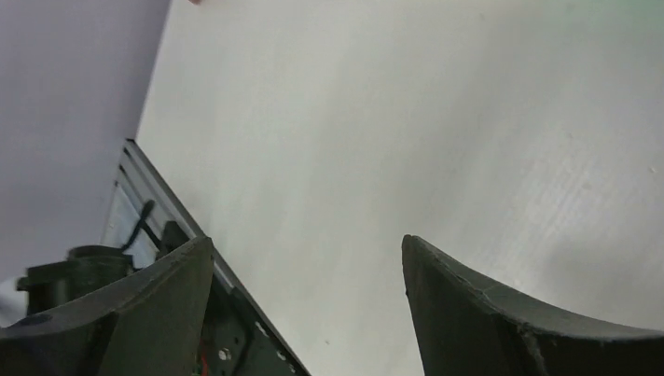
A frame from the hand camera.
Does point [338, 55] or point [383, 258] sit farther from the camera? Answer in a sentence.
Given point [338, 55] and point [383, 258], the farther one from the lens is point [338, 55].
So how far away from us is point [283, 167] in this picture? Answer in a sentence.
From the viewpoint of this photo, point [283, 167] is 34.2 centimetres away.
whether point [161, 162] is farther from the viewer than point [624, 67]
yes
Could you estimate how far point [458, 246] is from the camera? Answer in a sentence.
The range from the camera to point [458, 246] is 23.1 centimetres.
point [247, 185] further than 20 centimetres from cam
yes
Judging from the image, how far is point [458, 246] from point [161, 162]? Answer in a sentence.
The segment joining point [458, 246] and point [161, 162] has a length of 41.0 centimetres.
